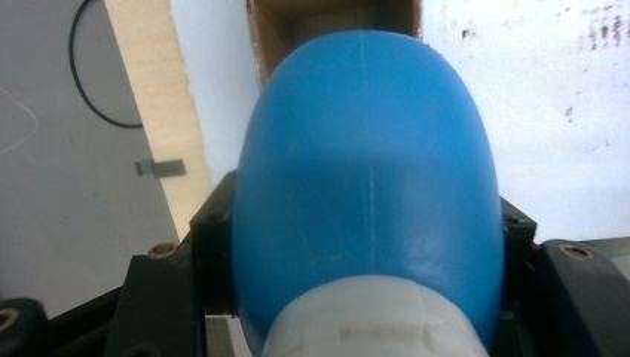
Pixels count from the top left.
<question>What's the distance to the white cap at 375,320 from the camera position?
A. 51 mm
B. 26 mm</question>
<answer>A</answer>
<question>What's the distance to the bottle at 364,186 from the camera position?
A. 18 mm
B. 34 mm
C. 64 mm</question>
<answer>C</answer>
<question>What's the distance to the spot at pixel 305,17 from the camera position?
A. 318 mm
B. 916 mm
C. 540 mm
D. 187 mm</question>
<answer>A</answer>
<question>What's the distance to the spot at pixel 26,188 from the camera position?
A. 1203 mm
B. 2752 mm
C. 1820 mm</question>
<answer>A</answer>
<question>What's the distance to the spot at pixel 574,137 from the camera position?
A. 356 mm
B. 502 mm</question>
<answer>A</answer>
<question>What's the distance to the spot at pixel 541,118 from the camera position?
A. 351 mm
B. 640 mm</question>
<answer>A</answer>
